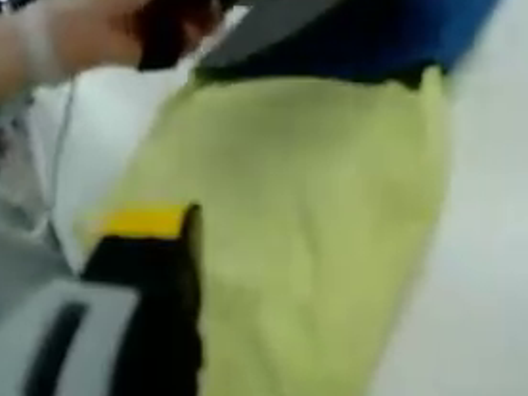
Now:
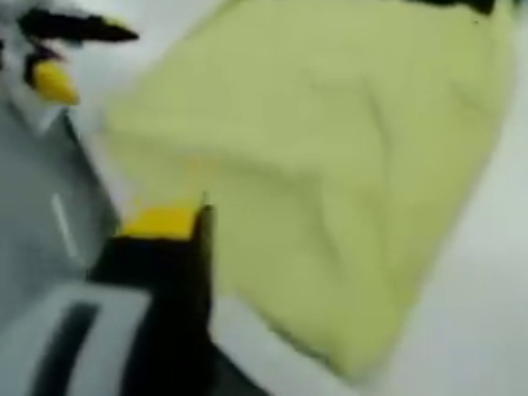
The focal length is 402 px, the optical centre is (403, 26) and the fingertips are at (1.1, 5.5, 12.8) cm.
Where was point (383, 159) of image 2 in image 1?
[314, 269]
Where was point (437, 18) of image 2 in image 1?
[367, 99]
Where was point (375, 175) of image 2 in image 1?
[308, 289]
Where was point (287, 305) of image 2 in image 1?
out of view
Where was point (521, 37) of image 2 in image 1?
[454, 109]
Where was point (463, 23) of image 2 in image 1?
[394, 103]
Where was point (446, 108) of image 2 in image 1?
[377, 201]
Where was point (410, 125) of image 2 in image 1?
[339, 230]
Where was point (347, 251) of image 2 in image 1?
[284, 371]
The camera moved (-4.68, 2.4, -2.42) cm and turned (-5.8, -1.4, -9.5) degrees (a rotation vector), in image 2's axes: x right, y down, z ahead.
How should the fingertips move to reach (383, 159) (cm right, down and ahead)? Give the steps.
Same point in image 1: (314, 269)
Lens distortion: too large to triangulate
Depth by eye: about 20.2 cm
Right of the camera: about -1.0 cm
Down from the camera: about 7.0 cm
From the fingertips = (right, down, depth) - fingertips = (-1.0, 7.0, 20.2) - (1.1, 5.5, 12.8) = (-2.1, 1.5, 7.4) cm
Is that point where the fingertips would close? no
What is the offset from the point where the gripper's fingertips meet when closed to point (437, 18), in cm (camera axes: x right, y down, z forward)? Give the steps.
Same point in image 1: (367, 99)
Lens distortion: small
Without the rotation = (367, 99) rotated by (5.8, 1.4, 9.5) degrees = (369, 52)
Parallax in x = 369 - 437 = -68 px
Pixels from centre = 369 - 403 = -34 px
Depth = (focal length * move right - pixels from centre * move ahead) / parallax = (402 * (-4.68) - (-34) * (-2.42)) / (-68) = (-1881.36 - 82.28) / (-68) = -1963.64 / (-68) = 28.9 cm
Right of the camera = (x - centre x) * depth / focal length = (437 - 403) * 28.9 / 402 = 2.4 cm
Down from the camera = (y - centre y) * depth / focal length = (18 - 26) * 28.9 / 402 = -0.6 cm
From the fingertips = (right, down, depth) - fingertips = (2.4, -0.6, 28.9) - (1.1, 5.5, 12.8) = (1.3, -6.1, 16.1) cm
Is that point where the fingertips would close? no
